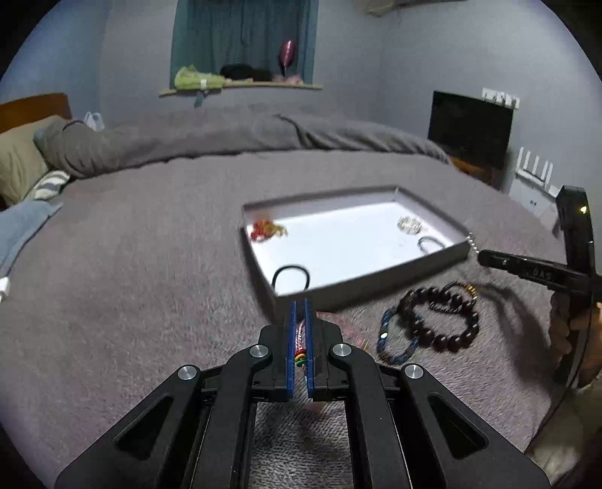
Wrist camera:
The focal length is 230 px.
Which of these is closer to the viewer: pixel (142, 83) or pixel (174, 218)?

Pixel (174, 218).

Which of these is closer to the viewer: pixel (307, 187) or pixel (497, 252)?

Pixel (497, 252).

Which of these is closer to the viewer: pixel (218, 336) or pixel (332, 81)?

Pixel (218, 336).

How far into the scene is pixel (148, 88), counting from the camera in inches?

Roughly 55.4 inches.

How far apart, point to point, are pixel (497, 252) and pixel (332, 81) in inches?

Roughly 100.8 inches.

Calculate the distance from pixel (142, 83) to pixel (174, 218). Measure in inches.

Roughly 86.1 inches.

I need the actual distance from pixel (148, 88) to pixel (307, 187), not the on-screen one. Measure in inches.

Roughly 86.3 inches.

